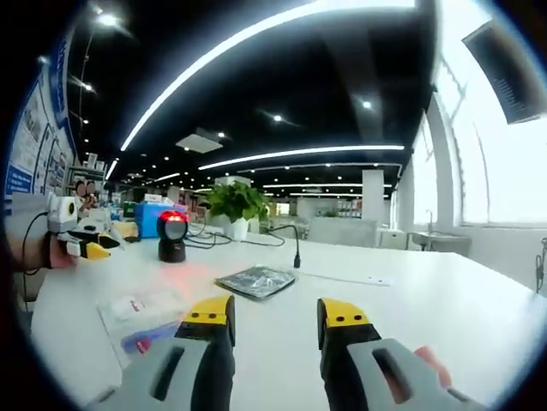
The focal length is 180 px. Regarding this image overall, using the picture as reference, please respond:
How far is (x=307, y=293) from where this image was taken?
0.310m

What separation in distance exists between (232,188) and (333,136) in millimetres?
3313

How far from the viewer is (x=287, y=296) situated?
11.66 inches

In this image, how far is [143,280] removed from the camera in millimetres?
266

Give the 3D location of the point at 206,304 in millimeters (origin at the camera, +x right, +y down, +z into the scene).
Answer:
(-38, 54, 85)

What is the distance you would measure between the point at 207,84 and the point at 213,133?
1591 millimetres

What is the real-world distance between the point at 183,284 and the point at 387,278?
46.9 cm

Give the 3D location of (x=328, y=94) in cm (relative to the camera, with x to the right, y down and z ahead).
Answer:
(84.0, -175.6, 239.0)

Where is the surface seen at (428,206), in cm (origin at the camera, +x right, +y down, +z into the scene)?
(255.4, -1.5, 221.3)

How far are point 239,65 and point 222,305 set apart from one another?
279.6 centimetres

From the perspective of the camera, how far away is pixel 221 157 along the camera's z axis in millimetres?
5015

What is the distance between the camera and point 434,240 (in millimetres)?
1019

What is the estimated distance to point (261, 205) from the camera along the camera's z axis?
3.108ft

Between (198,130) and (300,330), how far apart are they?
4229 millimetres

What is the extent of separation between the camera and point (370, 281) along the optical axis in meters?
0.355

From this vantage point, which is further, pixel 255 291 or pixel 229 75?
pixel 229 75

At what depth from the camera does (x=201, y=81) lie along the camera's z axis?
2244 millimetres

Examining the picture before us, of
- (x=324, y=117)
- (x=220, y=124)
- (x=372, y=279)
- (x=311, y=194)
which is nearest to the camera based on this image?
(x=372, y=279)

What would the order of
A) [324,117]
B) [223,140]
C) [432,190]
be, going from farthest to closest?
[223,140], [324,117], [432,190]

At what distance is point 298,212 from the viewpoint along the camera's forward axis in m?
5.005

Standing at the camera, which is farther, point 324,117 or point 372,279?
point 324,117

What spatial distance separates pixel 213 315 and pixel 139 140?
564.9cm

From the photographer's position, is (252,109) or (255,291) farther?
(252,109)
